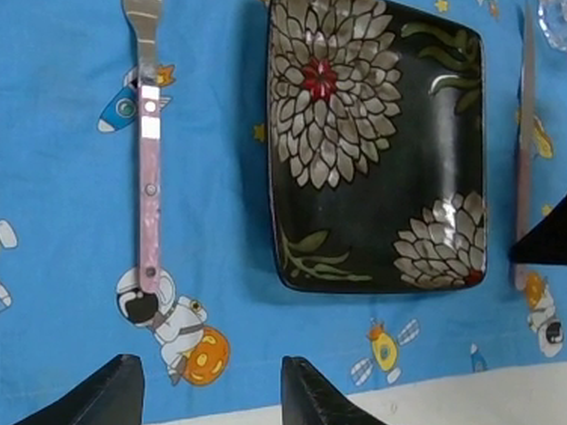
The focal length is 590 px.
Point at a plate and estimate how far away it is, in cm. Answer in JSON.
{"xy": [376, 142], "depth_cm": 40.8}
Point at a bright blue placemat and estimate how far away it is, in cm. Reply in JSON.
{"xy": [27, 45], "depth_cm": 30.3}
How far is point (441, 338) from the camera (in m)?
0.453
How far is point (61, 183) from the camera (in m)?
0.313
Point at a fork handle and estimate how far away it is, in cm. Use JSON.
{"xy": [148, 94], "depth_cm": 33.0}
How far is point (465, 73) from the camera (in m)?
0.432
